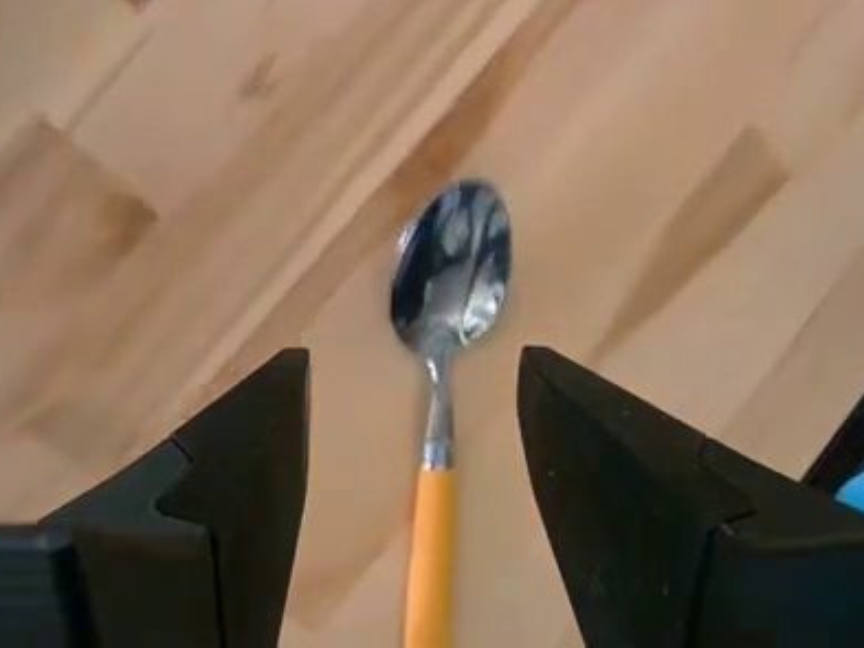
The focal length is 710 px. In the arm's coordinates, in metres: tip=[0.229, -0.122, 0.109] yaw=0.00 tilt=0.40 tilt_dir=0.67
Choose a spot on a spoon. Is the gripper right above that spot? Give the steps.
Spoon: pixel (453, 244)
Going straight down, the gripper lands at: (269, 282)
Gap right in the picture ~ 0.061 m
Gap up in the picture ~ 0.011 m
Picture right, in the arm's axes = (cos(yaw), sin(yaw)) = (cos(0.00), sin(0.00)) = (1.000, 0.000)
Picture up, in the arm's axes = (-sin(yaw), cos(yaw)) = (0.000, 1.000)
Move = gap right * picture right + gap up * picture up = 0.061 * (1.000, 0.000) + 0.011 * (0.000, 1.000) = (0.061, 0.011) m
Goal = tip + move = (0.229, -0.122) + (0.061, 0.011) = (0.290, -0.111) m
Distance to move = sqrt(0.061**2 + 0.011**2) = 0.062 m
Lined up (within 0.02 m)? 0.062 >= 0.02, so no
